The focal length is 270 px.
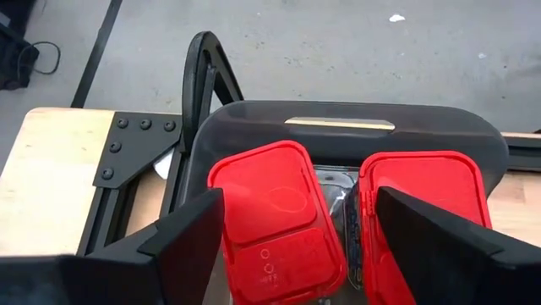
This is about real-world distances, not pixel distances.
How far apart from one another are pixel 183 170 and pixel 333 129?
11.7cm

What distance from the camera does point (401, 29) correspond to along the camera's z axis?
1182 mm

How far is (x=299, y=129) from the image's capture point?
0.133 m

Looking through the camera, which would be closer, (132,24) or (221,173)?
(221,173)

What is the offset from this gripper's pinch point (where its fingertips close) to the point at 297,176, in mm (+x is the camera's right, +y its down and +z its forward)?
(0, -11, 2)

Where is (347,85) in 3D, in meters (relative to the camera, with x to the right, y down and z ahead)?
(0.307, -0.287, 1.131)

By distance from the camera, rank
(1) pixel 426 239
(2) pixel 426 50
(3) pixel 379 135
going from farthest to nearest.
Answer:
(2) pixel 426 50 → (3) pixel 379 135 → (1) pixel 426 239

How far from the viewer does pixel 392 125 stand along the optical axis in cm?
12.8

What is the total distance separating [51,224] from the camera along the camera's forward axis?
0.218 m

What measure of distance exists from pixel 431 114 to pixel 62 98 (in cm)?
167.9

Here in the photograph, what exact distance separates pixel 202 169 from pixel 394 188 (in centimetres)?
8.9

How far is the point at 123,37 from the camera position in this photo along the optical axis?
1405mm

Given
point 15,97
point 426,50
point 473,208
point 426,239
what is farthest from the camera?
point 15,97

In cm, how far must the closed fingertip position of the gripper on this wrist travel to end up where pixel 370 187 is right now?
3.0

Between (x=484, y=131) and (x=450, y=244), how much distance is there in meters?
0.078

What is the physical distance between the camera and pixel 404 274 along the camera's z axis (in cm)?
8.8

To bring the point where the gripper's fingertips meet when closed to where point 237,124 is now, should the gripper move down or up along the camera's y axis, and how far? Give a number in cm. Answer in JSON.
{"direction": "up", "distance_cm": 3.4}

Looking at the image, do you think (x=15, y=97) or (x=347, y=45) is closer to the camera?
(x=347, y=45)

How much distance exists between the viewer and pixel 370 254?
102 mm

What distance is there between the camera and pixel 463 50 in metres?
1.115

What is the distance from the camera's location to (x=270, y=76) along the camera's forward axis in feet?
3.918

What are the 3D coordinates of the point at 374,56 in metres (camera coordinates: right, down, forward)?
(0.434, -0.420, 1.158)

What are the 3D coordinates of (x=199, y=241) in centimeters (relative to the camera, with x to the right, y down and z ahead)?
(-2.2, 2.6, 8.1)

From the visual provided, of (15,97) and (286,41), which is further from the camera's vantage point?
(15,97)

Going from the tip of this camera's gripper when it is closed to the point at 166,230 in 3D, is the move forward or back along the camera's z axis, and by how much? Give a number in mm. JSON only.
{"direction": "back", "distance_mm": 38}

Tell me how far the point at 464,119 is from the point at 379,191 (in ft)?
0.183

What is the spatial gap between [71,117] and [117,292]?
0.262 m
